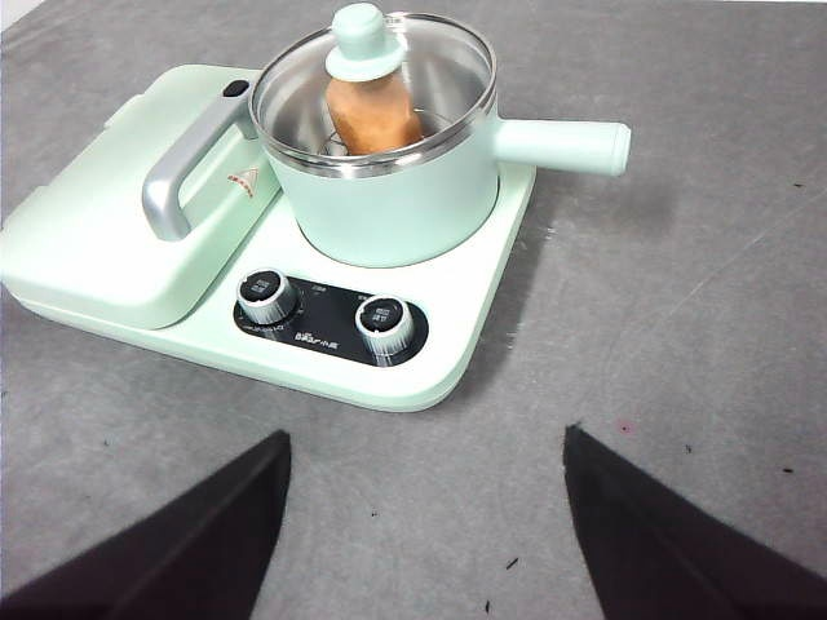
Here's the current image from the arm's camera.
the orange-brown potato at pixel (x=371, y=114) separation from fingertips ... 29.1 centimetres
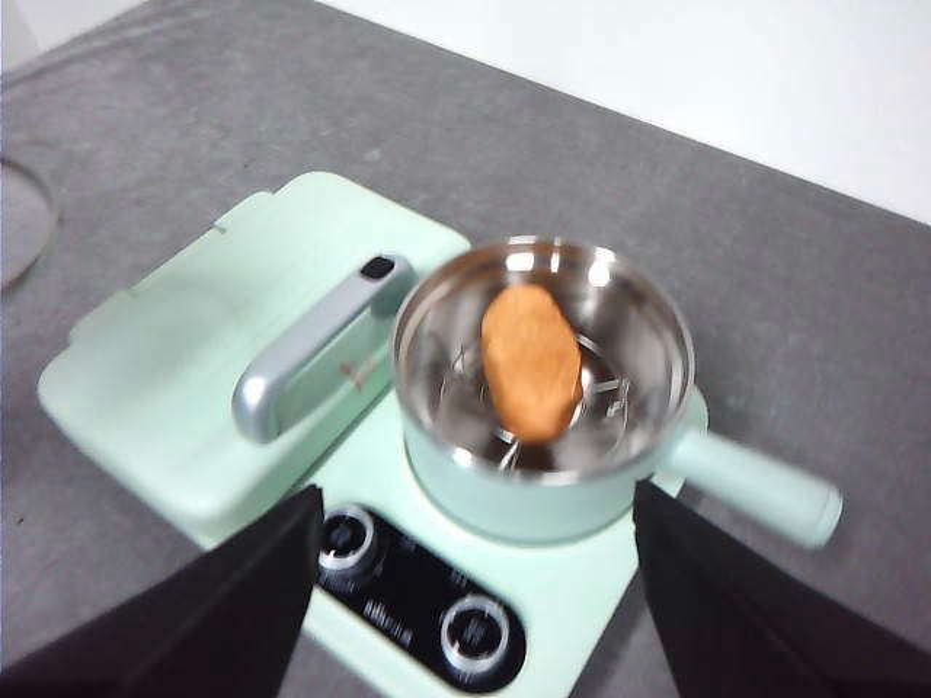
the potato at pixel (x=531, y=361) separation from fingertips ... 21.7 centimetres
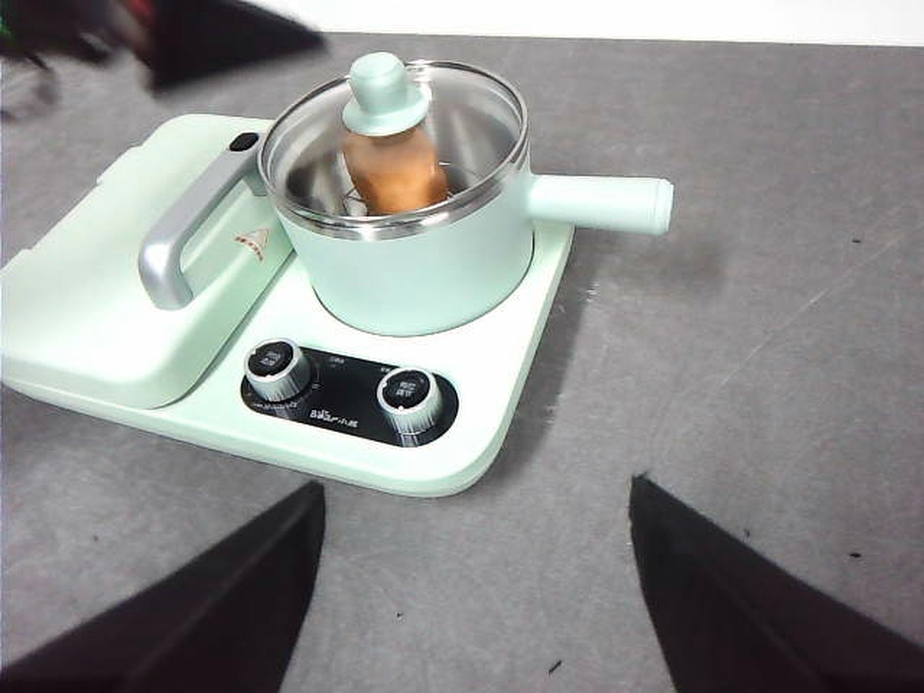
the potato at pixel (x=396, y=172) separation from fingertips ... 28.7 centimetres
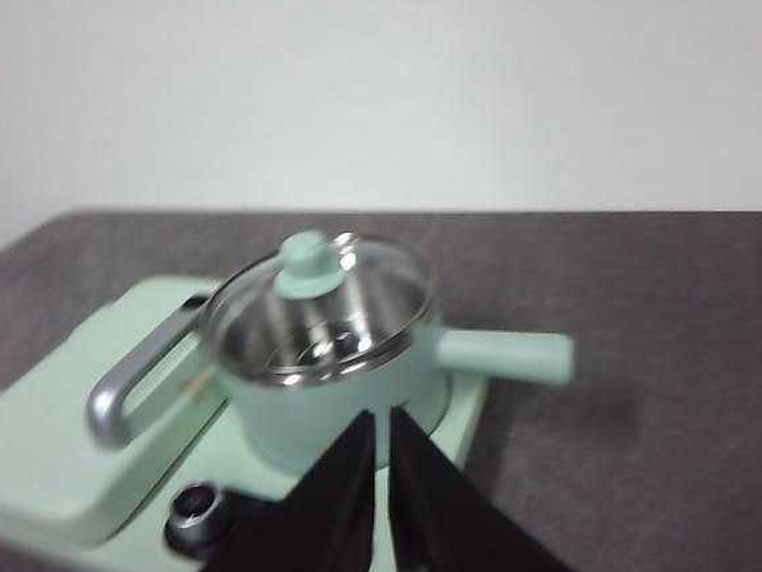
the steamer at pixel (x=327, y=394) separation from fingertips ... 22.3 centimetres
